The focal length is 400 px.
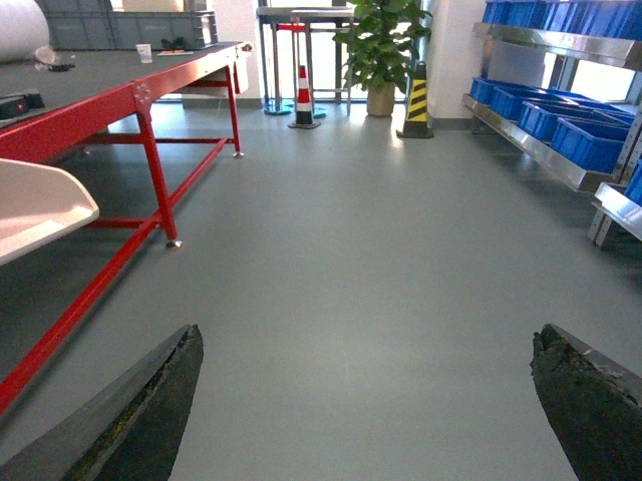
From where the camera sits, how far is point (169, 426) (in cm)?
8.3

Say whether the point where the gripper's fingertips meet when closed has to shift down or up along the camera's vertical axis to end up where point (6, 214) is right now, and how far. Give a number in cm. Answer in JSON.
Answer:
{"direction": "up", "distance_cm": 4.5}

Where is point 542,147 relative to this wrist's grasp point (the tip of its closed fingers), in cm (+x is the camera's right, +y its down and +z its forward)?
(122.8, -60.7, 222.6)

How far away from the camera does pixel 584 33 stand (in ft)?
6.585

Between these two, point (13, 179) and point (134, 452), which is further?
point (13, 179)

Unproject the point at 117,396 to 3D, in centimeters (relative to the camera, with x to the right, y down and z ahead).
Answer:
(-3.9, 2.7, 7.3)

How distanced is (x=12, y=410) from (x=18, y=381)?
152 millimetres

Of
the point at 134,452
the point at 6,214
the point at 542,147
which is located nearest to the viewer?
the point at 134,452

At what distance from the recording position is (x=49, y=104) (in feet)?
3.931

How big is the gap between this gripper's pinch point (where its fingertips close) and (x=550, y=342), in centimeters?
4.2

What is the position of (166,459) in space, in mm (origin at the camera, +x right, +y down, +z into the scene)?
(-34, 45, 84)

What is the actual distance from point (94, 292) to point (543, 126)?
2.474 metres

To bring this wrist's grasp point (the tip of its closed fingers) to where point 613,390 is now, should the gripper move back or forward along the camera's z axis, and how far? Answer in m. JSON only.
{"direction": "back", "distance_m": 0.026}

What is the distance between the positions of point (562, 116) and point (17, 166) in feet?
8.876

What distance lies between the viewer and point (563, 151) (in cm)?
215.4

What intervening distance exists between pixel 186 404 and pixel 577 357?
8.5 cm

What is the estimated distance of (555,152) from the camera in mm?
2201

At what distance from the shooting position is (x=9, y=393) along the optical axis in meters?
1.116

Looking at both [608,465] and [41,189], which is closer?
[608,465]

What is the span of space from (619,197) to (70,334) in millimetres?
2291

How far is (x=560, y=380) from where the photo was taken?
0.086 metres

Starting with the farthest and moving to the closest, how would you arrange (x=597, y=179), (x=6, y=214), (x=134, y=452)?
(x=597, y=179), (x=6, y=214), (x=134, y=452)

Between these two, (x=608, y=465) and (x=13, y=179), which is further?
(x=13, y=179)

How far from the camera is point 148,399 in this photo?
0.244 feet

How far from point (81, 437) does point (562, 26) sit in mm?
2819

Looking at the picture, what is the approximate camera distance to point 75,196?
0.272 m

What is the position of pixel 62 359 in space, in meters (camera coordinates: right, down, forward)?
(-0.934, 0.391, 1.395)
